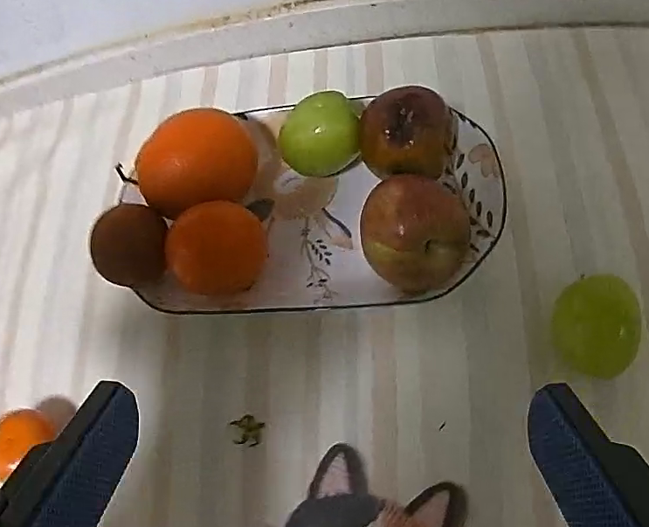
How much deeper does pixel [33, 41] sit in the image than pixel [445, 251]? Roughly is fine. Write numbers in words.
Fourteen centimetres.
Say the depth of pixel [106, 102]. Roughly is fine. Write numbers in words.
Forty-eight centimetres.
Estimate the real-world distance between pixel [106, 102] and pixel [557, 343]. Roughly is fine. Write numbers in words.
Forty-four centimetres.
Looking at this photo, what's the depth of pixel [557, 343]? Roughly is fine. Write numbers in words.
Twenty-nine centimetres.
